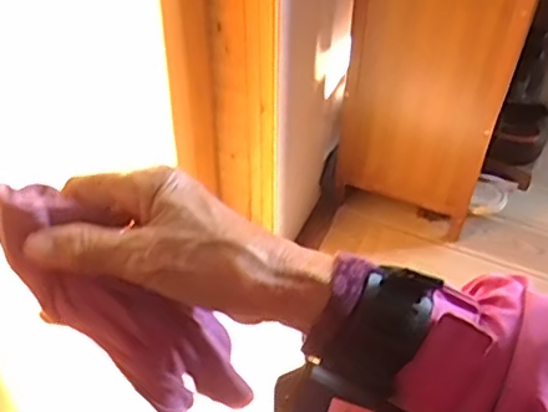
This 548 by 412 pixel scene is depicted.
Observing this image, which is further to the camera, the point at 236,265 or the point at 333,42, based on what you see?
the point at 333,42

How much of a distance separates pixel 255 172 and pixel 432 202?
1.131 ft

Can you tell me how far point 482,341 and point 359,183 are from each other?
0.90 m

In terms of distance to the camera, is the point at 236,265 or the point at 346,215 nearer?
the point at 236,265

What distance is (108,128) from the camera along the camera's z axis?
32.28 inches

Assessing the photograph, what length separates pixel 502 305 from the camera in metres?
0.34

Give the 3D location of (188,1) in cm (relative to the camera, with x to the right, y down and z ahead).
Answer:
(-10.0, -23.9, 82.4)

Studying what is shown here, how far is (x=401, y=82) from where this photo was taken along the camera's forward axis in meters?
1.08

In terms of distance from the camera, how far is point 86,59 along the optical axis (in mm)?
762

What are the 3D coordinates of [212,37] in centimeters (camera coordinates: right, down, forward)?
(-7.5, -20.5, 85.6)

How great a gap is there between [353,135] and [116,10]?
1.753 feet

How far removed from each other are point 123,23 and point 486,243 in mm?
732

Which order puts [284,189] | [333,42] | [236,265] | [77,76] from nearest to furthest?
1. [236,265]
2. [77,76]
3. [333,42]
4. [284,189]

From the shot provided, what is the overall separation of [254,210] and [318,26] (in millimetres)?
292

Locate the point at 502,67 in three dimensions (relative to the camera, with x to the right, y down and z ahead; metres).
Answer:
(0.327, -0.197, 1.001)

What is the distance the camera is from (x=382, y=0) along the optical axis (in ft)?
3.35

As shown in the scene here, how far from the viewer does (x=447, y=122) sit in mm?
1101

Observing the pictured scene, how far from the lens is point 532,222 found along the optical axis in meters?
1.19

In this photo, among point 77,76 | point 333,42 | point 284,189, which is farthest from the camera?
point 284,189

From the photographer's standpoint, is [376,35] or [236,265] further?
[376,35]

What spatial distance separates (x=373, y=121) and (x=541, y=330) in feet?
2.77

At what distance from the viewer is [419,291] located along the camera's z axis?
0.33 m

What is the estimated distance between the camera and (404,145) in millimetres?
1149
